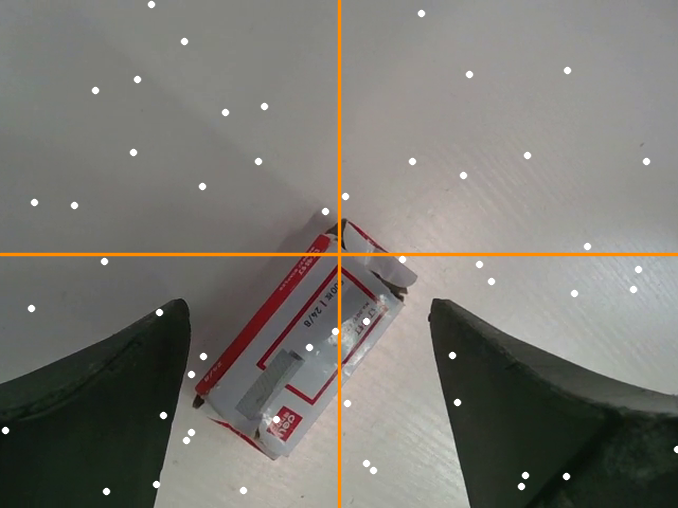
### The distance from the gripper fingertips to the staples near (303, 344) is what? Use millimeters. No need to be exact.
The separation between the fingertips and the staples near (303, 344) measures 11 mm.

